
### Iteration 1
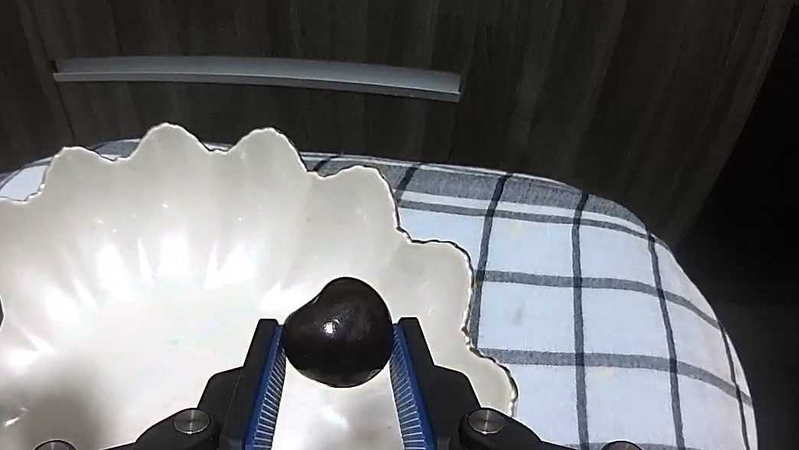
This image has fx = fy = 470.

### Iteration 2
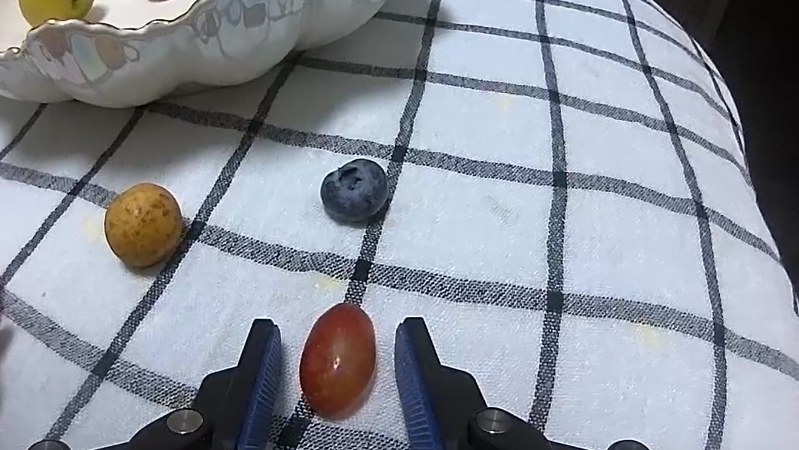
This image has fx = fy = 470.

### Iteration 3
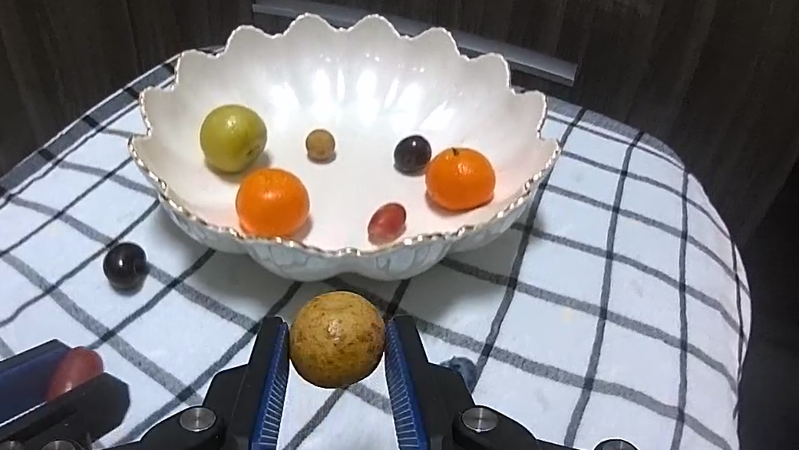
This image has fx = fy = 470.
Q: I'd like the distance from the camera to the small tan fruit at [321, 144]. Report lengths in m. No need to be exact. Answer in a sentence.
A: The small tan fruit at [321, 144] sits 0.34 m from the camera.
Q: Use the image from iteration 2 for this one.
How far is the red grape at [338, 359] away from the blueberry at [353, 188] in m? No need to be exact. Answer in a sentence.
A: The red grape at [338, 359] and the blueberry at [353, 188] sit about 0.06 m from each other.
